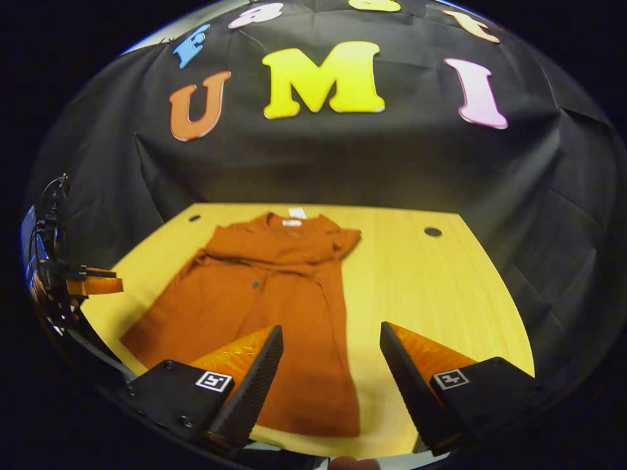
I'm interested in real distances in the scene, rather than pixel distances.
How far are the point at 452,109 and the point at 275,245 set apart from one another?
26.54 inches

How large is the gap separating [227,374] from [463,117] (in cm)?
74.6

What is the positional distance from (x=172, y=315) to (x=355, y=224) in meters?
0.556

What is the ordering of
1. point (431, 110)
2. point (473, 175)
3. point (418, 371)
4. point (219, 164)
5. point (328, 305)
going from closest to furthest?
1. point (418, 371)
2. point (328, 305)
3. point (431, 110)
4. point (473, 175)
5. point (219, 164)

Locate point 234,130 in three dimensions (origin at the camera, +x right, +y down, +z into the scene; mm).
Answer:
(-283, -411, 609)

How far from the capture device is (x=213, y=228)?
2.196 ft

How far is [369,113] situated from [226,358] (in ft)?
2.128

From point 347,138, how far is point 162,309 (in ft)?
2.288

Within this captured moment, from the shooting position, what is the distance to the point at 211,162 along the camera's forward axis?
2.309ft

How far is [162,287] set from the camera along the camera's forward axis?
1.361 ft

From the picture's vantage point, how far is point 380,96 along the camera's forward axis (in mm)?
451

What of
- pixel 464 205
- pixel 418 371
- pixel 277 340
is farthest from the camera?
pixel 464 205

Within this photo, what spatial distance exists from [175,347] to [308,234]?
1.480ft

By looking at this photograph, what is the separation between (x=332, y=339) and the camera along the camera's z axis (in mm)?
294

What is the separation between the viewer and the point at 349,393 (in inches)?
8.15

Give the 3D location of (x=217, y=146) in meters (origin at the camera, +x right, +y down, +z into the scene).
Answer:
(-0.362, -0.370, 0.657)

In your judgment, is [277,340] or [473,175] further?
[473,175]

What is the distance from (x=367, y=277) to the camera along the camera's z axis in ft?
1.369

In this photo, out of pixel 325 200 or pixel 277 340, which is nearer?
pixel 277 340

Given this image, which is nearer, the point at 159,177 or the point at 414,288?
the point at 414,288

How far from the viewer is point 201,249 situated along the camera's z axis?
0.533 m

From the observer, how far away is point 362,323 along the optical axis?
31.8 centimetres

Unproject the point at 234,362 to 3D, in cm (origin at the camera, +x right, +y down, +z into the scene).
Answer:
(-4.5, 7.7, 8.8)
